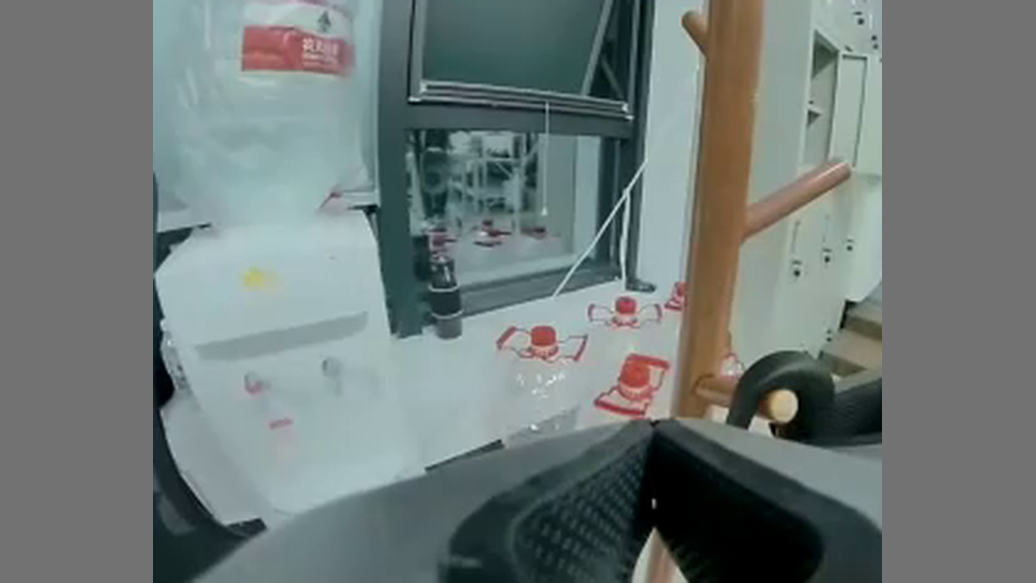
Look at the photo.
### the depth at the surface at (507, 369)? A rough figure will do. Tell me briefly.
Approximately 100 cm.

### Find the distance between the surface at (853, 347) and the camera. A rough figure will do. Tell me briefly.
Somewhere near 133 cm.

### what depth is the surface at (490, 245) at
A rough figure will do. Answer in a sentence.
The camera is 186 cm from the surface at (490, 245).

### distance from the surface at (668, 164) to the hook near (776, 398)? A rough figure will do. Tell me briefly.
About 134 cm.

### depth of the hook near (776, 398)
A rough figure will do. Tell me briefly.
About 15 cm from the camera.

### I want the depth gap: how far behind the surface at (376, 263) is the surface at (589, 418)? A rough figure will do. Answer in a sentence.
That's about 23 cm.

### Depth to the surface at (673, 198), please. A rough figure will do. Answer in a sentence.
It's about 131 cm away.

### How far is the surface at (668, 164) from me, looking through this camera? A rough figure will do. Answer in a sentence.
Its depth is about 129 cm.

